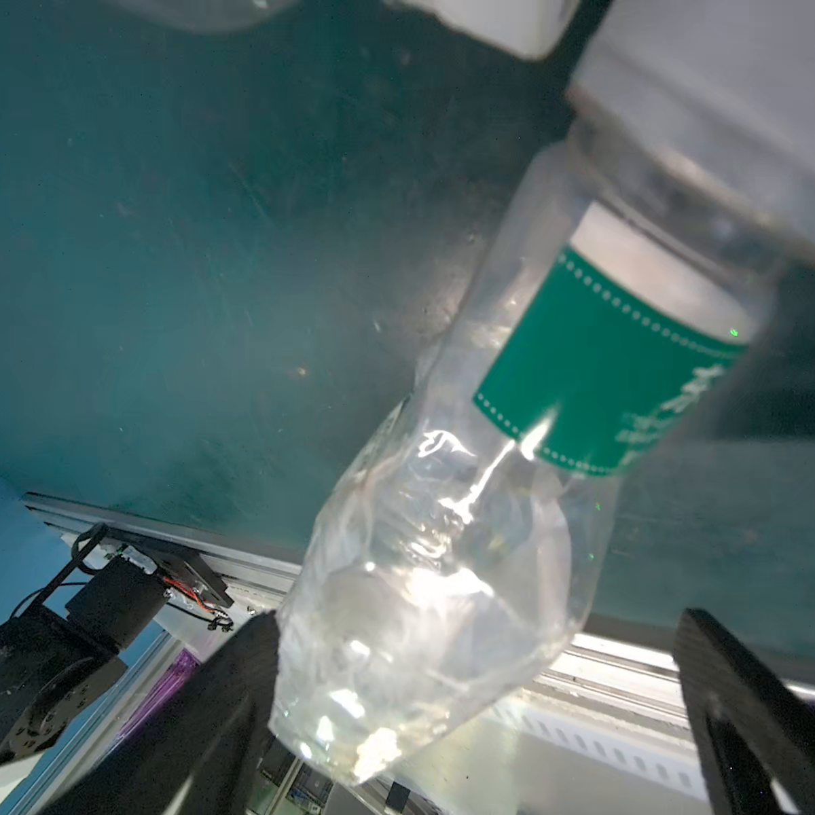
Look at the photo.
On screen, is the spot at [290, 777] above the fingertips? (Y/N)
N.

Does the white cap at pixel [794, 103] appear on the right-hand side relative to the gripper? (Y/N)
Y

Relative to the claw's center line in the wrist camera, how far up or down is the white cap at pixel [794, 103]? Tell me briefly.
Jog 92 mm up.

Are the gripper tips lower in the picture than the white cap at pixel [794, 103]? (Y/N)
Y.

